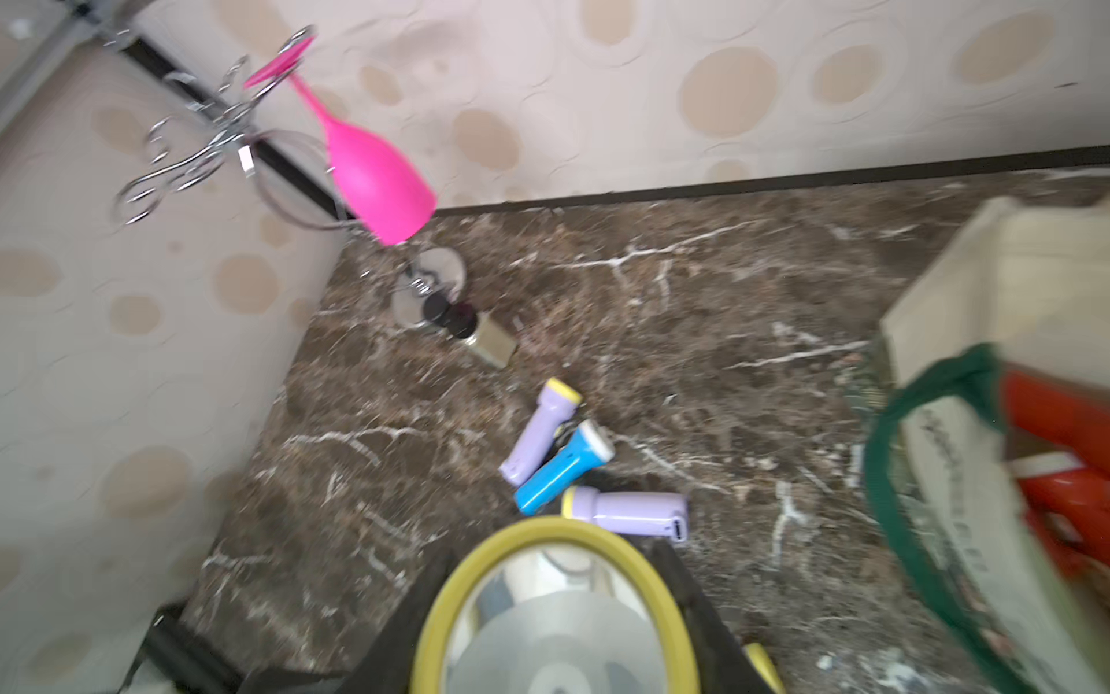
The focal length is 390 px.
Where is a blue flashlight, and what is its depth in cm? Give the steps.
Location: (587, 451)
Endpoints: (523, 513), (603, 433)
Apparent size = √((603 - 523)² + (513 - 433)²) = 113 px
Real size ≈ 12.0 cm
Depth = focal length · real size / apparent size = 390 · 12.0 / 113 = 41.4 cm
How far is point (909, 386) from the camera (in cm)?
20.8
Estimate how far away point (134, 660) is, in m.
0.609
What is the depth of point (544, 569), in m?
0.075
